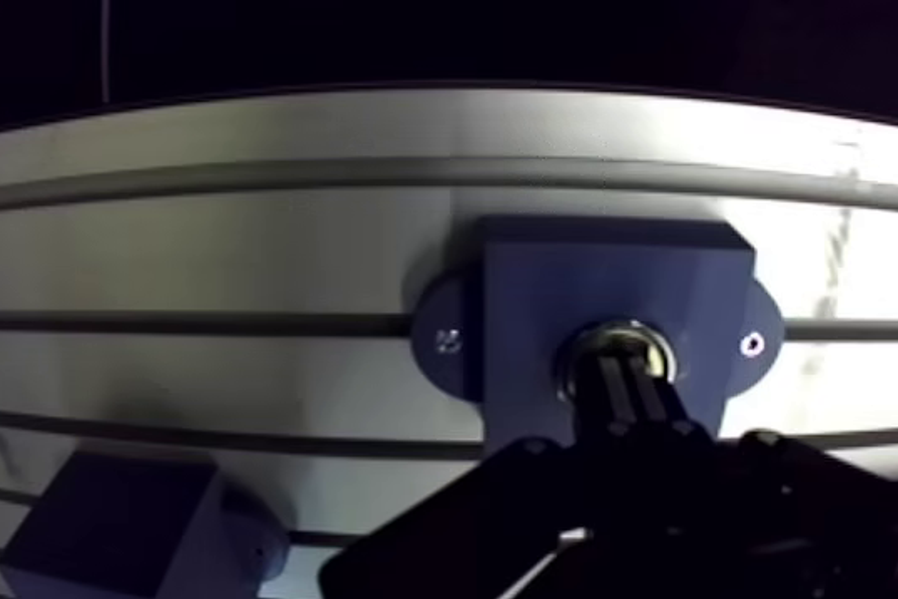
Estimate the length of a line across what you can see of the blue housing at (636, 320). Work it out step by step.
Actual size ≈ 11.5 cm
Edges: (410, 342), (776, 307)
Apparent size = √((776 - 410)² + (342 - 307)²) = 368 px
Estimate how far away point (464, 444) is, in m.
0.231
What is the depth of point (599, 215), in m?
0.184
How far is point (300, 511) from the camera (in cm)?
24.0
